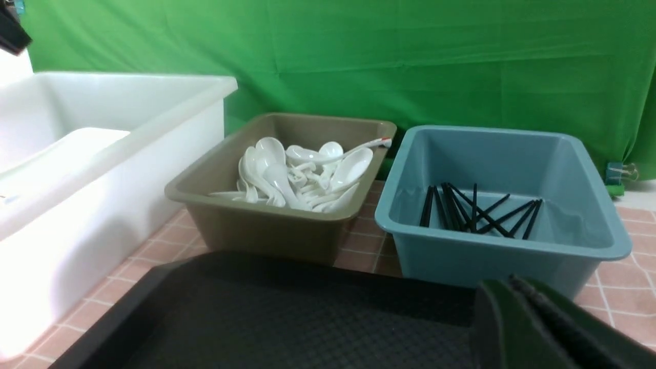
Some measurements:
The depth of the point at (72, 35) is 30.8in.
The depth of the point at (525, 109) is 25.7in.
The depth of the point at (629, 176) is 26.9in.
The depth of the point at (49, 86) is 31.7in.
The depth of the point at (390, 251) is 22.8in.
